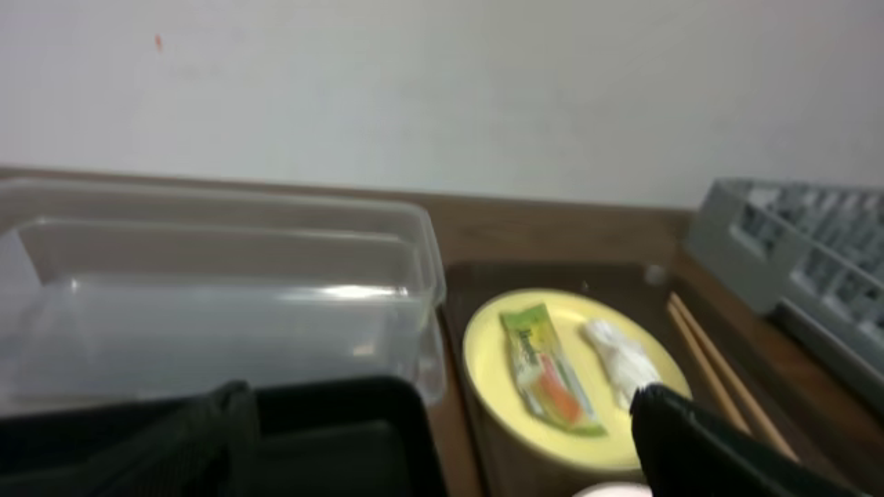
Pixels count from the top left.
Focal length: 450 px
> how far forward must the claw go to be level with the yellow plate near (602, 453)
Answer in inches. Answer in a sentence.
In the gripper's forward direction, the gap from the tips to the yellow plate near (602, 453) measures 5.9in.
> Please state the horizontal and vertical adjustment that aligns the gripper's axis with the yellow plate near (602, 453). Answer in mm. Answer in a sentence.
The sideways and vertical offset from the gripper's axis to the yellow plate near (602, 453) is 112mm to the right and 197mm down.
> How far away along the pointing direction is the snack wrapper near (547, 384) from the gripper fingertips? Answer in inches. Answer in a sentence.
The remaining forward travel before the fingers are even with the snack wrapper near (547, 384) is 8.0in.
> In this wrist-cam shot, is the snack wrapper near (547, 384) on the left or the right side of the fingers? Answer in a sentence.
The snack wrapper near (547, 384) is positioned to the gripper's right.
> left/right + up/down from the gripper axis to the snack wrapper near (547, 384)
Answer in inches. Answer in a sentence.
To line the gripper up with the snack wrapper near (547, 384) in its own frame, it should move 3.2in to the right and 7.1in down.
